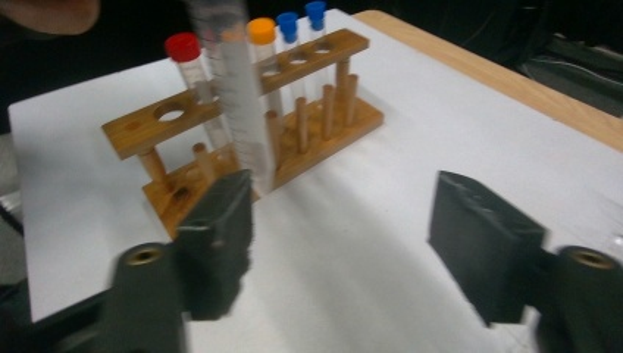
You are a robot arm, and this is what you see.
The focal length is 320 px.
pixel (318, 36) distance from lens (centimeters)	29.1
distance camera to pixel (494, 243) (centimeters)	6.9
the wooden rack located at (301, 144) z-depth (centimeters)	29.4
distance from the wooden rack located at (301, 144) to pixel (291, 189) (centimeters)	4.2
more distant: pixel (607, 58) or pixel (507, 30)	pixel (607, 58)
pixel (110, 116) camera range (centimeters)	37.1
depth at pixel (312, 206) (centimeters)	27.9
